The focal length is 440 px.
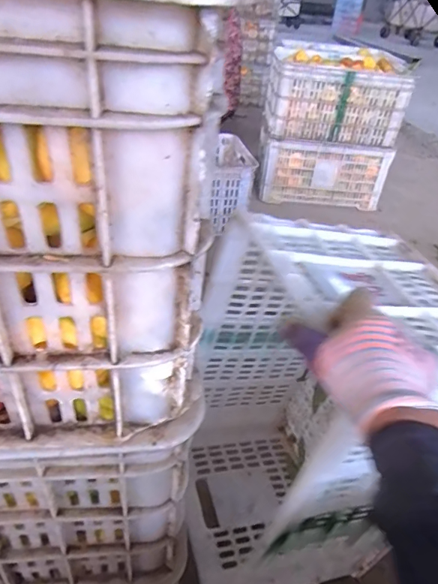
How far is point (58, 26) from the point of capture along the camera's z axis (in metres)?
0.170

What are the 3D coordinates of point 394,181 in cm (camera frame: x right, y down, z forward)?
(85.2, -53.6, 213.5)

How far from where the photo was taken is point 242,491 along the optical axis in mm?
821

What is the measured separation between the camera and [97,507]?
39.0cm

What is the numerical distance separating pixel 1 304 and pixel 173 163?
12.4cm

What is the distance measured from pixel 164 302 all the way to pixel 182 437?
12.0 cm

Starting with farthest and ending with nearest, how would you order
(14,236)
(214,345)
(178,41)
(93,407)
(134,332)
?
1. (214,345)
2. (93,407)
3. (134,332)
4. (14,236)
5. (178,41)

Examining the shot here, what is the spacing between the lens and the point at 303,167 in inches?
69.11

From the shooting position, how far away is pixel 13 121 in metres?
0.183

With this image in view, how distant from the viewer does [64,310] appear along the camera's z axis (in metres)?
0.253

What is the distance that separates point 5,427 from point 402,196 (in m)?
2.050

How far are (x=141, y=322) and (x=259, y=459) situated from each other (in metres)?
0.721

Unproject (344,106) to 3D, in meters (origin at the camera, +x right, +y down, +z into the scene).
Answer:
(0.462, -0.680, 1.622)

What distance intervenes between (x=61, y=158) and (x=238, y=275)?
48.8 cm

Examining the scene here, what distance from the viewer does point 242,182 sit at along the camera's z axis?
1479 mm

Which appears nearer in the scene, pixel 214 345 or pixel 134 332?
pixel 134 332

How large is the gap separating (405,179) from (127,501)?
2185 millimetres

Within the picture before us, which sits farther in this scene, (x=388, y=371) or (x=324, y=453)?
(x=324, y=453)

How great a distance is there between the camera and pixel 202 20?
0.566ft

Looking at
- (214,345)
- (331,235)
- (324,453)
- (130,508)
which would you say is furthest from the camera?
(214,345)

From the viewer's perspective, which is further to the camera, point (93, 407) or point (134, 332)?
point (93, 407)

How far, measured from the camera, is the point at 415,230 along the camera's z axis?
70.95 inches

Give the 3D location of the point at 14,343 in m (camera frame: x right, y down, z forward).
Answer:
(-0.121, 0.031, 0.262)
